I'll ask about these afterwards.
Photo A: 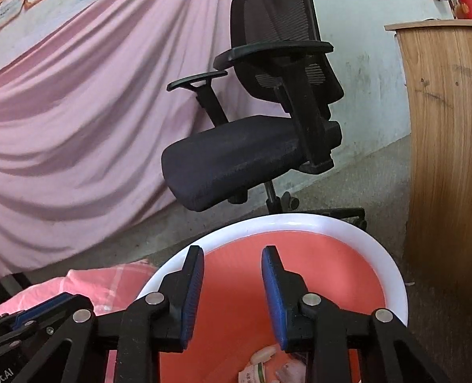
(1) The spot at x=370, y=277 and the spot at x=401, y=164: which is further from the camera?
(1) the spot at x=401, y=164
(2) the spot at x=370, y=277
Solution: 1
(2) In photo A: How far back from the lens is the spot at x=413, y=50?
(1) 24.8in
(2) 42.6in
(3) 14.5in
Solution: 3
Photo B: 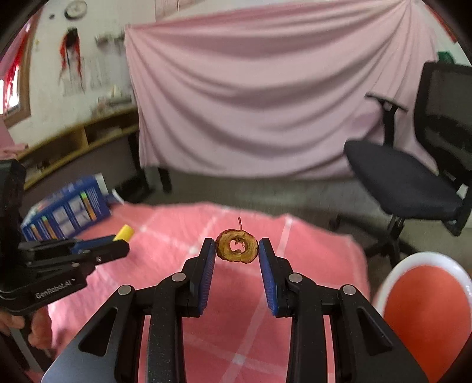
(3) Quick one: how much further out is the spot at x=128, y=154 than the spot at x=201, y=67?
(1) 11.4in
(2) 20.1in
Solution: 2
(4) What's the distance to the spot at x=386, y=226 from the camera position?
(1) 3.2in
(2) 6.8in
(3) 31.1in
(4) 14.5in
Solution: 3
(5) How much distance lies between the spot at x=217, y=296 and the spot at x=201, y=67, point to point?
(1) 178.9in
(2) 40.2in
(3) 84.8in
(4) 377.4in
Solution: 2
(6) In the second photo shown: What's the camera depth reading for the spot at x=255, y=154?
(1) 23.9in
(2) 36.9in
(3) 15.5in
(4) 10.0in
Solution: 2
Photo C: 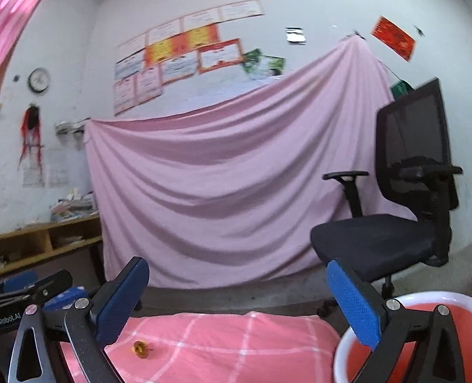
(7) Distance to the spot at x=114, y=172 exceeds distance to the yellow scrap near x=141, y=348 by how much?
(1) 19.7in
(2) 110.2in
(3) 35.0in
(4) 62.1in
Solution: 3
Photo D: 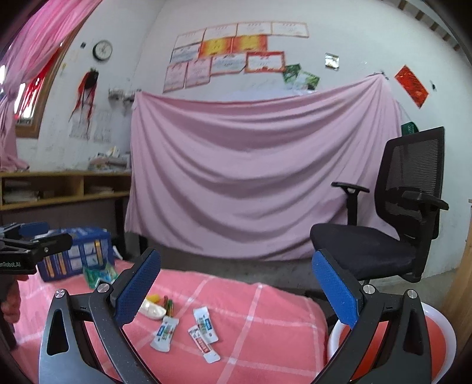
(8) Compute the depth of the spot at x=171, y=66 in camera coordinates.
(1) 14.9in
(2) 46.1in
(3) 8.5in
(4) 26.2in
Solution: 2
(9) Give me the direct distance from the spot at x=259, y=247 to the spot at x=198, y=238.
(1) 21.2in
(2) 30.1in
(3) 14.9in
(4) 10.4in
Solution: 3
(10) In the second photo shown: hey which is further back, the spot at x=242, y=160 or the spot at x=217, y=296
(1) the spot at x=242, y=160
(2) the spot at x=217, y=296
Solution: 1
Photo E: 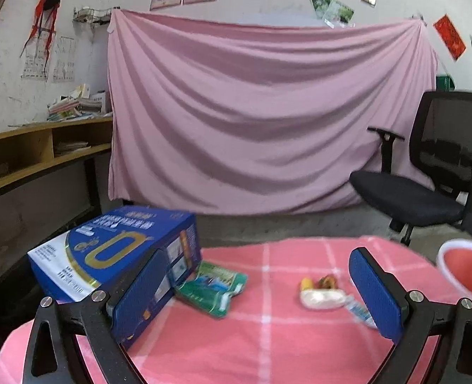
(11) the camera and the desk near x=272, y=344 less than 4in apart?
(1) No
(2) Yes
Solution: 1
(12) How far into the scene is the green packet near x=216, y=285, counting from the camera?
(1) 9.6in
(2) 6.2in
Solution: 1
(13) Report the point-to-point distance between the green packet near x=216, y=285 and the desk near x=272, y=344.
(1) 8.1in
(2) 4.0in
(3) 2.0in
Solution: 2
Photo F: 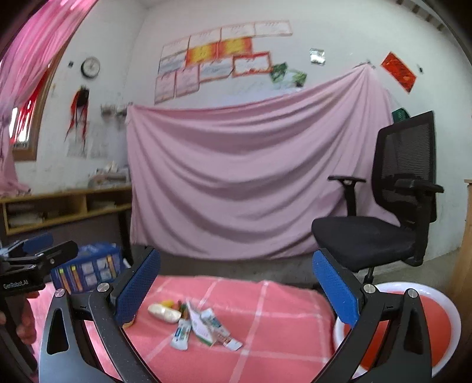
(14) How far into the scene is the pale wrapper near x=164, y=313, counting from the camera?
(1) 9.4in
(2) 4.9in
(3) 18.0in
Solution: 1
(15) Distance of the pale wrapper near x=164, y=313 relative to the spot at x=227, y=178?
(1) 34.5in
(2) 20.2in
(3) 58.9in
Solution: 1
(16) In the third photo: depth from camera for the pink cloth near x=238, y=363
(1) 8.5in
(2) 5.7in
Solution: 1
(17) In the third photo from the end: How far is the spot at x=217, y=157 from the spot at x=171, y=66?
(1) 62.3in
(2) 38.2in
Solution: 2
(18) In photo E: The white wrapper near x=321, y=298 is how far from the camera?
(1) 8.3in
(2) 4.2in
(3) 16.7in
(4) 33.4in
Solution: 1
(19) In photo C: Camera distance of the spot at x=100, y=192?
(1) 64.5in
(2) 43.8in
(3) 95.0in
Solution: 2
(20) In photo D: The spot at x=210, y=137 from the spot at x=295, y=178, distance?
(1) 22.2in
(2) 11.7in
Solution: 1
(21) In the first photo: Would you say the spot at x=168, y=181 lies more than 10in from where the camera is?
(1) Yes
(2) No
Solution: 1
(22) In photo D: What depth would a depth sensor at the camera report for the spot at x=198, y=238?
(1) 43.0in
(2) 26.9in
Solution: 1
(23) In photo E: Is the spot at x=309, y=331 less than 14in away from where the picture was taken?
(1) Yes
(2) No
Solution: 1
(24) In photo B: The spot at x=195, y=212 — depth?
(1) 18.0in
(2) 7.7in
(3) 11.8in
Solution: 3
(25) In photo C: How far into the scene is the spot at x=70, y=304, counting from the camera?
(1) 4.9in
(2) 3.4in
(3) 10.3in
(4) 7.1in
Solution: 3
